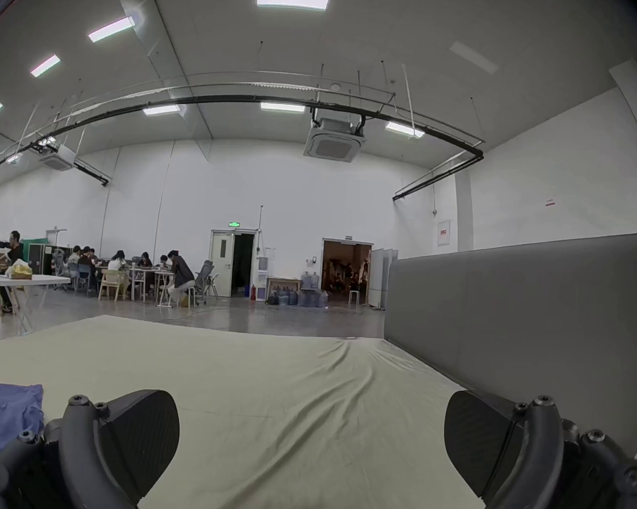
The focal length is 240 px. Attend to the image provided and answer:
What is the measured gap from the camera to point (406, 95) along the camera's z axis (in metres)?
4.619

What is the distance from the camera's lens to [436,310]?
926 mm

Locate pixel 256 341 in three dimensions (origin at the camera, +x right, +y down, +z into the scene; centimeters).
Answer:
(-34.1, 46.8, 119.9)

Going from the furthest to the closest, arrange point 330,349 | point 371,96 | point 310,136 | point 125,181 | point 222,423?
1. point 125,181
2. point 371,96
3. point 310,136
4. point 330,349
5. point 222,423

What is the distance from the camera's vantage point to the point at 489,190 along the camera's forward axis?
6.231m

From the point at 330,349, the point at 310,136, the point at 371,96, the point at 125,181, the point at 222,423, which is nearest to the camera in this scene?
the point at 222,423

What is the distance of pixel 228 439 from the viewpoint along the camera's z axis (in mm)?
384

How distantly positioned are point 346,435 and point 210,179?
7.865 m

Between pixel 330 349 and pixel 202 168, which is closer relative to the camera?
pixel 330 349

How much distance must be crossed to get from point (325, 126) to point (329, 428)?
421.3cm

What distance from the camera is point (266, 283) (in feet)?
22.073

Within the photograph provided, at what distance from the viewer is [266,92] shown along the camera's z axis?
15.884 ft

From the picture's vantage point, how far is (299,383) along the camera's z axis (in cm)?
72.0

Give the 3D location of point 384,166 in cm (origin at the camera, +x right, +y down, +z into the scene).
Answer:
(235.3, -317.1, 792.5)

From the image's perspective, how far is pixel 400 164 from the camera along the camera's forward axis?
316.29 inches

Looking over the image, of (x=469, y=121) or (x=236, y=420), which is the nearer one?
(x=236, y=420)

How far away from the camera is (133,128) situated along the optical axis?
5534mm

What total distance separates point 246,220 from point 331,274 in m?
3.342

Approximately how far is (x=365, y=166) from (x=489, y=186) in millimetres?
4245

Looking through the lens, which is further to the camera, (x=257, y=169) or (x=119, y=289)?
(x=257, y=169)

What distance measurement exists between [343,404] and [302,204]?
7.054m

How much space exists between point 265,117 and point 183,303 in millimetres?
5449

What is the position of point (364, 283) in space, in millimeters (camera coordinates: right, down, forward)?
(1599, 999, 8094)
